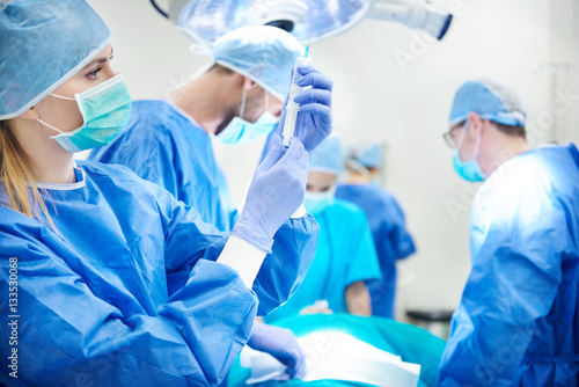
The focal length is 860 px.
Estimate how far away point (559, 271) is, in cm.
157.1
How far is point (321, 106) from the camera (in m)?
1.253
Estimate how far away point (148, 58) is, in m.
1.870
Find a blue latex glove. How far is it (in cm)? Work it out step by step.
Position in the image: (273, 192)
Edges: (251, 242), (298, 139)
Apparent span = sqrt((298 - 251)^2 + (242 - 139)^2) = 113 px
Actual span ≈ 16.3 cm
Distance from the camera = focal length * actual span / apparent span = 860 * 16.3 / 113 = 124.1 cm
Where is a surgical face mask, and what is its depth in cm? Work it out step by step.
Position in the image: (97, 116)
Edges: (63, 147), (126, 87)
Apparent span = sqrt((126 - 63)^2 + (147 - 87)^2) = 87 px
Actual span ≈ 12.6 cm
Distance from the camera = focal length * actual span / apparent span = 860 * 12.6 / 87 = 124.6 cm
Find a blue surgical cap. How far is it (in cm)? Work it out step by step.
Position in the image: (259, 56)
Edges: (215, 41), (292, 67)
Apparent span = sqrt((292 - 215)^2 + (67 - 41)^2) = 81 px
Actual span ≈ 14.7 cm
Distance from the camera = focal length * actual span / apparent span = 860 * 14.7 / 81 = 156.1 cm
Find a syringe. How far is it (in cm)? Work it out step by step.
Position in the image: (292, 94)
Edges: (285, 145), (306, 46)
Apparent span = sqrt((306 - 285)^2 + (145 - 46)^2) = 101 px
Actual span ≈ 15.1 cm
Distance from the camera = focal length * actual span / apparent span = 860 * 15.1 / 101 = 128.6 cm
